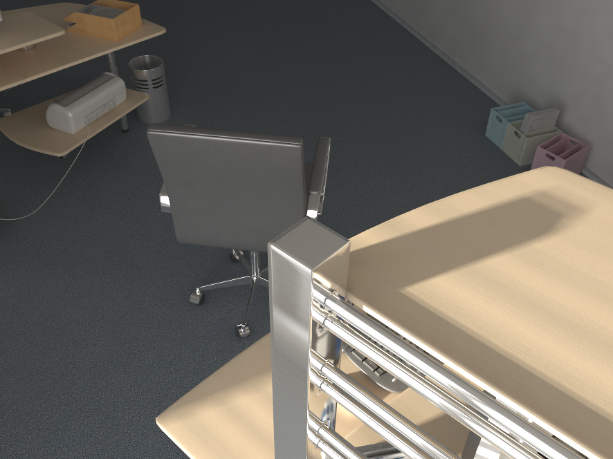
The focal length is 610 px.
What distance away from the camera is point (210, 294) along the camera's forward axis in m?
2.80

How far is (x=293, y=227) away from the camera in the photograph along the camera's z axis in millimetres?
764

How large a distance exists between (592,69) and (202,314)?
2.49 meters

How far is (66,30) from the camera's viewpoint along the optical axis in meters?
3.19

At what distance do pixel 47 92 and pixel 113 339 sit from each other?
2308mm

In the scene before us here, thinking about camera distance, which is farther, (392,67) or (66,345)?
(392,67)

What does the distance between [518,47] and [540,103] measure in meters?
0.40

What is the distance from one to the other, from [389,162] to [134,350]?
184 centimetres

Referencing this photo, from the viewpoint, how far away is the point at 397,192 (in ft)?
11.2

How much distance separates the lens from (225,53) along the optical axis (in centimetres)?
470

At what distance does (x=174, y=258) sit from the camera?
2.98 m

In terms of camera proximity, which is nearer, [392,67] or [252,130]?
[252,130]

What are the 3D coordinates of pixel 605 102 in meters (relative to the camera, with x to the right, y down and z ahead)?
(1.65, -0.70, 3.33)

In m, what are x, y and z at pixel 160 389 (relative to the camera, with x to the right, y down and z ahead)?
(-0.57, 0.62, 2.42)

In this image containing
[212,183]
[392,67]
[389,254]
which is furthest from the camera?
[392,67]

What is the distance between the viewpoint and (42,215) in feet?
10.5

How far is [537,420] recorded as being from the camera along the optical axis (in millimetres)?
674

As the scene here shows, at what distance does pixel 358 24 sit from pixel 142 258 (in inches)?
124

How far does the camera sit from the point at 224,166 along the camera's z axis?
199cm

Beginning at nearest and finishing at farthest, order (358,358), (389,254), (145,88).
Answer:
(389,254)
(358,358)
(145,88)

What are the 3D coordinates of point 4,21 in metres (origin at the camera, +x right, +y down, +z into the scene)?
(-1.42, -0.98, 2.89)

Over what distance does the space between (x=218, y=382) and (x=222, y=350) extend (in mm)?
1002

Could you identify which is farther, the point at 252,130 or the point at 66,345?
the point at 252,130
